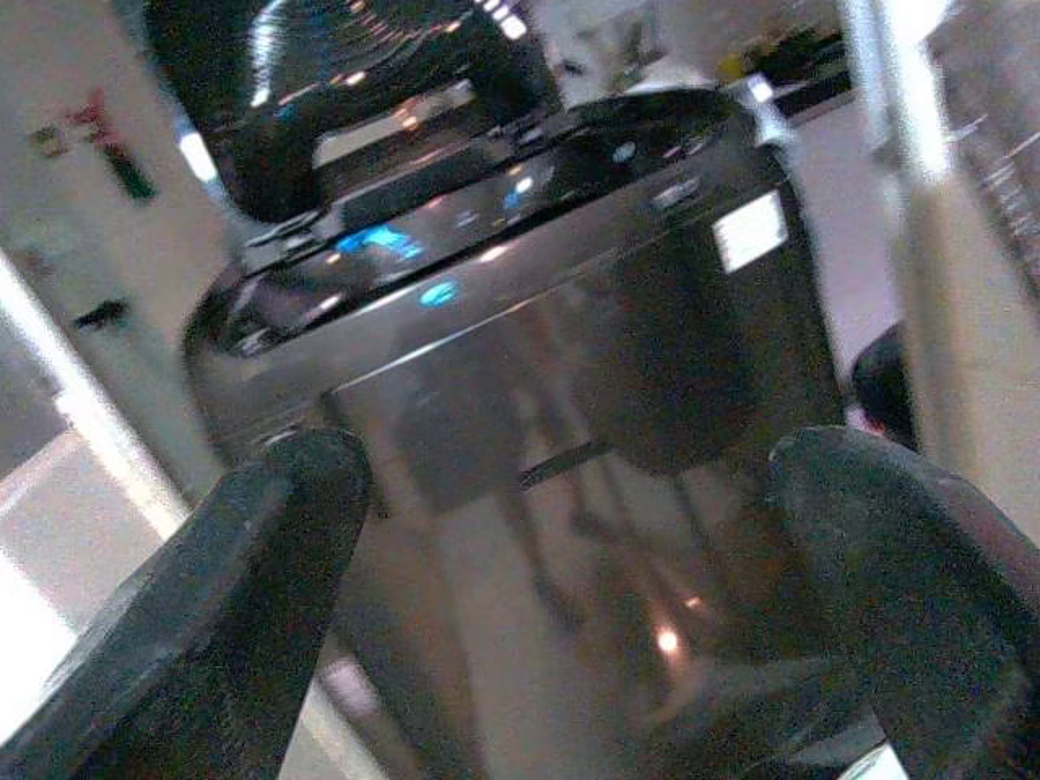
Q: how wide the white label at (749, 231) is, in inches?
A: 1.9 inches
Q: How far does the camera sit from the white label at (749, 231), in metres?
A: 0.584 metres
